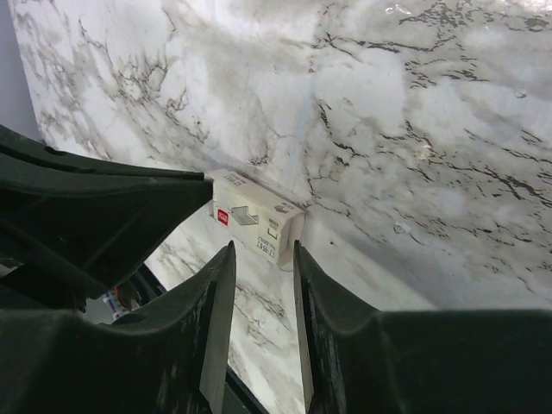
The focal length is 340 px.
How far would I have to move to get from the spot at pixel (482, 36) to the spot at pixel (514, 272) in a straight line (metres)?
0.076m
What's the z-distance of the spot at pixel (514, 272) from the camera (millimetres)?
113mm
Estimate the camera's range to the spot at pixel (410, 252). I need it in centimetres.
13.8cm
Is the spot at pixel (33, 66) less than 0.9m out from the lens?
Yes
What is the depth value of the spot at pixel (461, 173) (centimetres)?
11.5cm
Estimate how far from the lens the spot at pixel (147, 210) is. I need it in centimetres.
18.0cm
